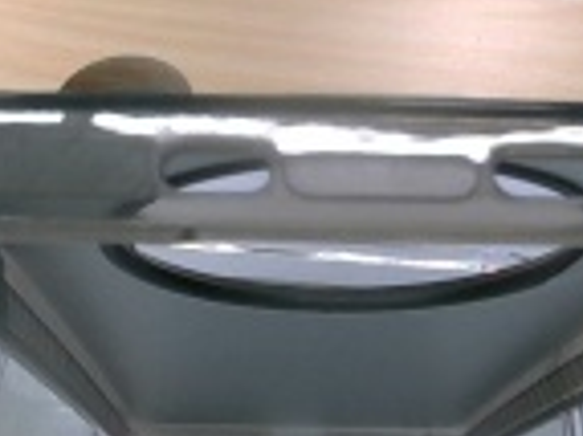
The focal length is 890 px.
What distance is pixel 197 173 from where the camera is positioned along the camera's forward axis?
6.3cm

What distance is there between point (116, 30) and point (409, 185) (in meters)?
0.29

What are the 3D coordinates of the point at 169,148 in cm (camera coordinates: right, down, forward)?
(-0.9, -0.5, 6.3)

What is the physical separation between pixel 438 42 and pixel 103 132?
0.28 m

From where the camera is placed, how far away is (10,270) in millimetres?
84

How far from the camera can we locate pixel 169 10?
1.124 ft

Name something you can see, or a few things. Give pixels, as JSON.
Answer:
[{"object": "clear phone case", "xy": [360, 181]}]

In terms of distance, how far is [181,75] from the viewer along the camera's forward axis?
32.2cm

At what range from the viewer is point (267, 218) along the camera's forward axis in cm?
6.4

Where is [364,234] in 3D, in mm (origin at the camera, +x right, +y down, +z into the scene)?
(5, 1, 65)

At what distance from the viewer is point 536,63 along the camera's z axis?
329 millimetres

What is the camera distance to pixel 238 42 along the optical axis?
0.33 metres

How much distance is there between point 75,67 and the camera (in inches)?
12.76
